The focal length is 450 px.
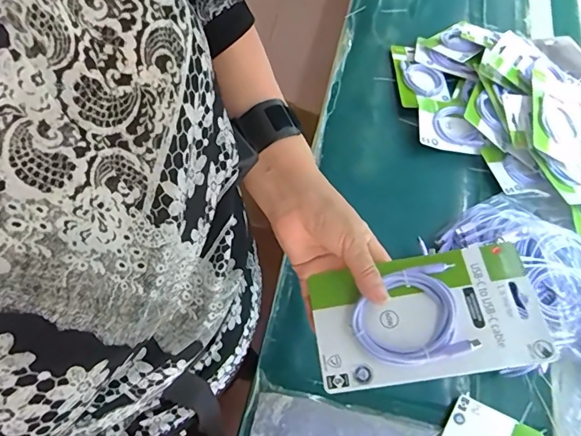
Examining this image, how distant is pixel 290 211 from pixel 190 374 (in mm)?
161

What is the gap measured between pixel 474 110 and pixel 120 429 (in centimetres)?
76.5

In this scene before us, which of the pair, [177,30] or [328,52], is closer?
[177,30]

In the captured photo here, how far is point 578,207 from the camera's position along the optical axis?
73.0cm

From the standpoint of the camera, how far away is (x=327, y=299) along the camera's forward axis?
393 millimetres

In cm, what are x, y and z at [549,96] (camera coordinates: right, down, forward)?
(45.7, -21.5, 80.2)

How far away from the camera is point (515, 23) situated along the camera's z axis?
1.041 meters

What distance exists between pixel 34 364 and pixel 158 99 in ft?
0.412

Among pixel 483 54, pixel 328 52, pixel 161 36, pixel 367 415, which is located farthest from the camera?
pixel 328 52

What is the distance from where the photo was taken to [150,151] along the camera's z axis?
0.215 meters

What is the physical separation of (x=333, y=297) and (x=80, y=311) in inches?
9.80

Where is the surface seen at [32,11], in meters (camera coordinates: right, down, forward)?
(-0.099, -0.079, 0.168)

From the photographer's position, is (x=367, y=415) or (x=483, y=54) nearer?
(x=367, y=415)

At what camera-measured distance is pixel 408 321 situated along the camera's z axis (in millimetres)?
373

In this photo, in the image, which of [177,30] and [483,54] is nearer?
[177,30]

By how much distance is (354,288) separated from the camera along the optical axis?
1.291 ft

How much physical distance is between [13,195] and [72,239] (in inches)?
1.11

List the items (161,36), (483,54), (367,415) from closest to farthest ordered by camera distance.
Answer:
(161,36), (367,415), (483,54)

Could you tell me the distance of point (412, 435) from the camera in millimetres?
587

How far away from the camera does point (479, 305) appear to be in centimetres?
37.4

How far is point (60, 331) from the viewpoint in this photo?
174mm

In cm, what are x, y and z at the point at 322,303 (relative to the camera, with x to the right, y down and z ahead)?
(2.8, 7.5, 39.2)

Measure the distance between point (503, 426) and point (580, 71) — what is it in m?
0.666
